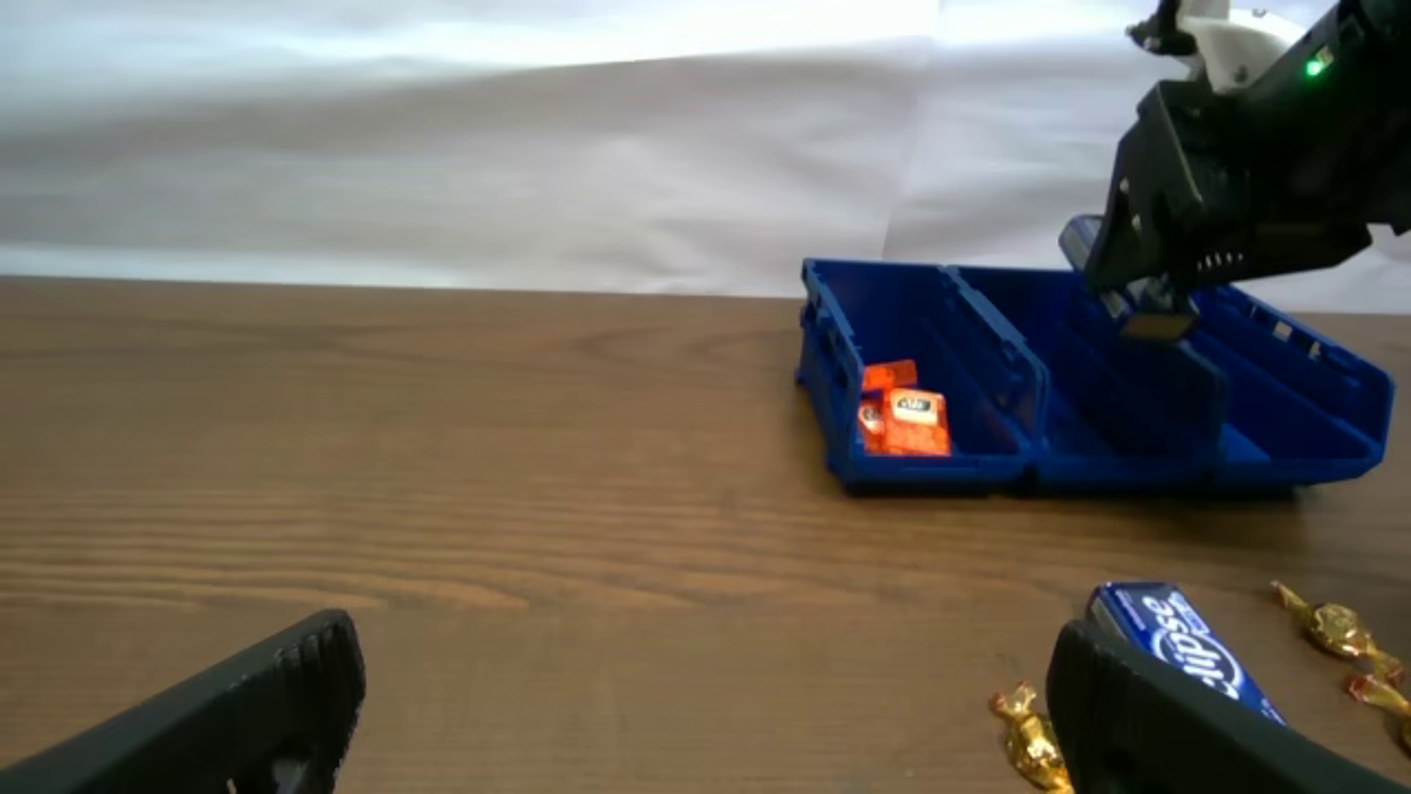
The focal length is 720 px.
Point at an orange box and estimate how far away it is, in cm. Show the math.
Location: (918, 426)
Edge pixels: (885, 422), (946, 422)
Span in the image = 946 - 885 = 61 px
Real span ≈ 3.5 cm
Distance from the camera = focal length × real span / span in the image = 720 × 3.5 / 61 = 41.3 cm
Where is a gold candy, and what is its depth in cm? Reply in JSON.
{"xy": [1030, 746], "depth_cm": 26.9}
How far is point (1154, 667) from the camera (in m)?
0.077
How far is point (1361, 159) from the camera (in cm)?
24.7
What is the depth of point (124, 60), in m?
0.509
